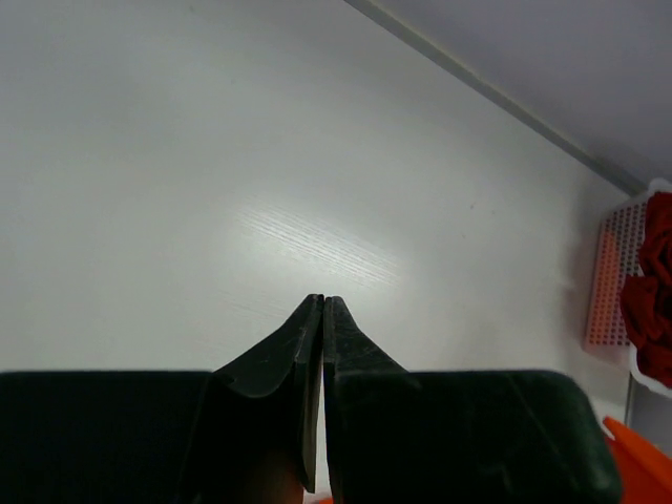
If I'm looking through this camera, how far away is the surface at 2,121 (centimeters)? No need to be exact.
39 cm

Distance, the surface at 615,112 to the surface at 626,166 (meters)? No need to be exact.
0.17 m

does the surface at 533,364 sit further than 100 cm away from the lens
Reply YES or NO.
NO

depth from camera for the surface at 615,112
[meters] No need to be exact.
0.68 m

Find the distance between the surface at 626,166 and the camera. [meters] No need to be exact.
0.80 m

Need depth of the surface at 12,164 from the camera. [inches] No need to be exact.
15 in

